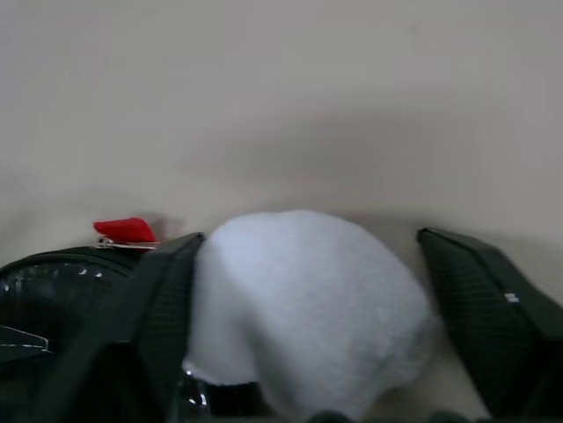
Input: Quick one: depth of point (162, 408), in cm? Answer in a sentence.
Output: From where the picture was taken, point (162, 408) is about 6.7 cm away.
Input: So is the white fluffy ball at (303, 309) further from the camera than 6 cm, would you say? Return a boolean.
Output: True
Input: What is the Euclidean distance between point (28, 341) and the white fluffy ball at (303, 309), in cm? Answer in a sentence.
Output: Between point (28, 341) and the white fluffy ball at (303, 309), the distance is 10.3 cm.
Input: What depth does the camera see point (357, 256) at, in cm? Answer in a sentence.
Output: The distance between the lens and point (357, 256) is 8.0 cm.
